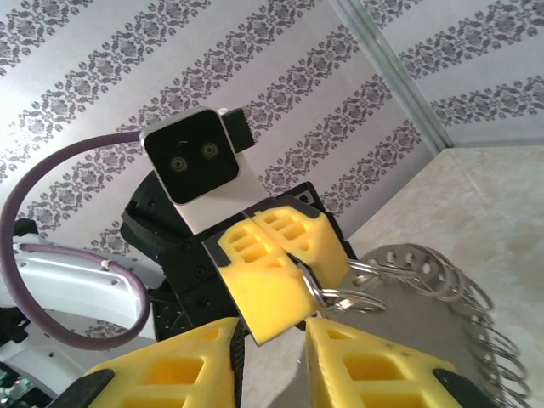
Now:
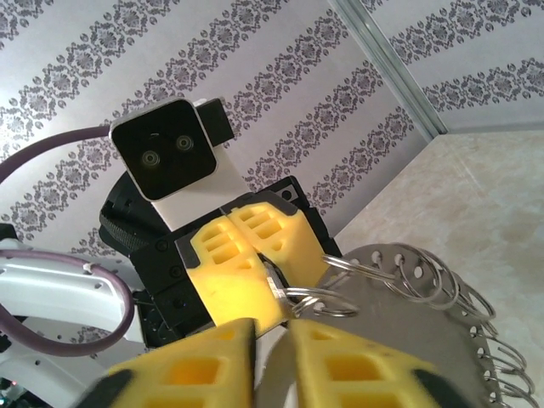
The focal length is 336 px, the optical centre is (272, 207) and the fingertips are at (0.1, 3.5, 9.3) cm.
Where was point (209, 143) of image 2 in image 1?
[233, 150]
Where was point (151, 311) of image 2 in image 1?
[165, 309]
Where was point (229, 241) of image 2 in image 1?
[256, 242]
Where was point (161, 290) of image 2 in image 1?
[187, 289]
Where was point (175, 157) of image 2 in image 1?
[201, 163]
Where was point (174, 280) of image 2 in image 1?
[199, 279]
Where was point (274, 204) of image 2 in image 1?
[296, 208]
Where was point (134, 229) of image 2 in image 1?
[155, 229]
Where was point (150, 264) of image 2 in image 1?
[175, 264]
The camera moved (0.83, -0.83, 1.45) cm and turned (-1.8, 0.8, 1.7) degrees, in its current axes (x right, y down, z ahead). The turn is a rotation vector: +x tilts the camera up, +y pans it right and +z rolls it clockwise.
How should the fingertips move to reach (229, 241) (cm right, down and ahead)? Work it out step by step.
Same point in image 1: (256, 242)
Lens distortion: small
With the camera's turn undone = (256, 242) rotated by (1.8, -0.8, -1.7) degrees = (252, 232)
Disparity in x = 252 - 229 = 23 px
Pixels from centre = 252 - 272 = -20 px
Depth = (focal length * move right - pixels from centre * move ahead) / disparity = (336 * 0.83 - (-20) * 1.45) / 23 = (278.88 - (-29)) / 23 = 307.88 / 23 = 13.4 cm
Right of the camera = (x - centre x) * depth / focal length = (229 - 272) * 13.4 / 336 = -1.7 cm
Down from the camera = (y - centre y) * depth / focal length = (241 - 207) * 13.4 / 336 = 1.4 cm
From the fingertips = (right, down, depth) - fingertips = (-1.7, 1.4, 13.4) - (0.1, 3.5, 9.3) = (-1.8, -2.1, 4.1) cm
Between the fingers? no
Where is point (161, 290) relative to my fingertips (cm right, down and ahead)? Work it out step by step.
Same point in image 1: (187, 289)
Lens distortion: small
With the camera's turn undone = (187, 289) rotated by (1.8, -0.8, -1.7) degrees = (185, 281)
Disparity in x = 185 - 161 = 24 px
Pixels from centre = 185 - 272 = -87 px
Depth = (focal length * move right - pixels from centre * move ahead) / disparity = (336 * 0.83 - (-87) * 1.45) / 24 = (278.88 - (-126.15)) / 24 = 405.03 / 24 = 16.9 cm
Right of the camera = (x - centre x) * depth / focal length = (161 - 272) * 16.9 / 336 = -5.6 cm
Down from the camera = (y - centre y) * depth / focal length = (290 - 207) * 16.9 / 336 = 4.2 cm
From the fingertips = (right, down, depth) - fingertips = (-5.6, 4.2, 16.9) - (0.1, 3.5, 9.3) = (-5.7, 0.7, 7.6) cm
Between the fingers? no
